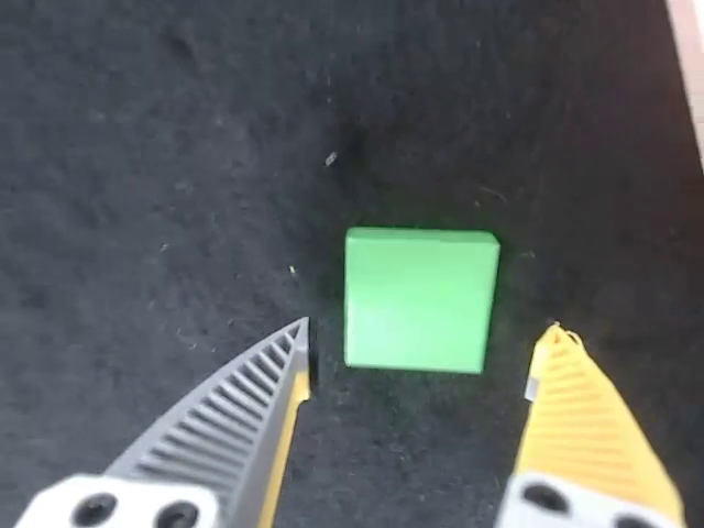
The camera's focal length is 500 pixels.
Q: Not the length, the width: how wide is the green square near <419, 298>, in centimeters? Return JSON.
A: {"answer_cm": 3.6}
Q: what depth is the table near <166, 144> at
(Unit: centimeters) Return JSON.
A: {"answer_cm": 12.4}
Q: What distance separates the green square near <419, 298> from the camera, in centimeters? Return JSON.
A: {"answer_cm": 12.1}
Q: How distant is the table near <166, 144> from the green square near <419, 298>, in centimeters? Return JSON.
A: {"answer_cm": 7.3}
